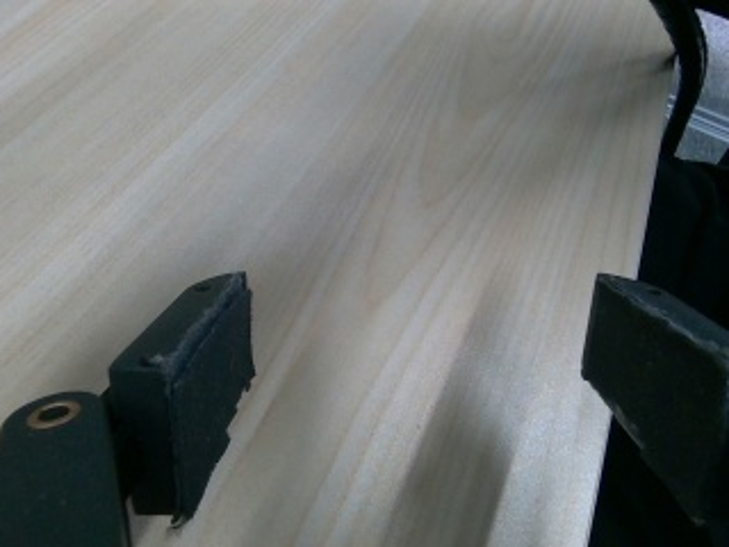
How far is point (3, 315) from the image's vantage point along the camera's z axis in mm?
123

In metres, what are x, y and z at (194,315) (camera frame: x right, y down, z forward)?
(-0.027, 0.007, 0.080)

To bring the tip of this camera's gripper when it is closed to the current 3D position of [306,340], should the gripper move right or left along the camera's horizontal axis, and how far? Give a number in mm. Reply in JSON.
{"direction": "left", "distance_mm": 27}

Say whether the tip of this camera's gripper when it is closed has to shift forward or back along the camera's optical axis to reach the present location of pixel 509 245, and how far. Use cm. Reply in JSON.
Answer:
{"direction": "forward", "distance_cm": 3.6}

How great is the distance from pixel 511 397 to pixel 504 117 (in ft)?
0.34

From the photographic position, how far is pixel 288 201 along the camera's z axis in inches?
5.84

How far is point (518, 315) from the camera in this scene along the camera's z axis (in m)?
0.14

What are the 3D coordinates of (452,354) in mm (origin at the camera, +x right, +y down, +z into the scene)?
(23, 21, 130)

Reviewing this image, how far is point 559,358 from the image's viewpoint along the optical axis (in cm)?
13.2

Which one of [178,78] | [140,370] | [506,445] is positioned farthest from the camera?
[178,78]

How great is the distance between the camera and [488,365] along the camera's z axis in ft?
0.42

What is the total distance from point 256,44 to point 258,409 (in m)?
0.13

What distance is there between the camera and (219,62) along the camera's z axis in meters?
0.17

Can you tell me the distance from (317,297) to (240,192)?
42 mm

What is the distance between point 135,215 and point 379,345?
7.8 cm

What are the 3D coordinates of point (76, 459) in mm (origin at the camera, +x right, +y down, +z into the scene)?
(-34, 22, 58)

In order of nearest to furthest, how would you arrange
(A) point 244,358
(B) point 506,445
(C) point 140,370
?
1. (C) point 140,370
2. (A) point 244,358
3. (B) point 506,445

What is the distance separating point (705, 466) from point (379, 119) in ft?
0.45

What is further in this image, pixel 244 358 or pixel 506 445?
pixel 506 445

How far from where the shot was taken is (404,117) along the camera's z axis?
172 mm

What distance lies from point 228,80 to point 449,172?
3.23 inches

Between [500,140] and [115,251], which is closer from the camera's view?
[115,251]

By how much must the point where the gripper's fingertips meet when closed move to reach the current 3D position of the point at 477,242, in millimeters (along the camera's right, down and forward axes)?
(22, -17, 35)

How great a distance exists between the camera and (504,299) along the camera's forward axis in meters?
0.14

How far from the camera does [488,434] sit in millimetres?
121

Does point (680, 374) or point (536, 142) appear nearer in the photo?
point (680, 374)

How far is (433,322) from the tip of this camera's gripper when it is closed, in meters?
0.02
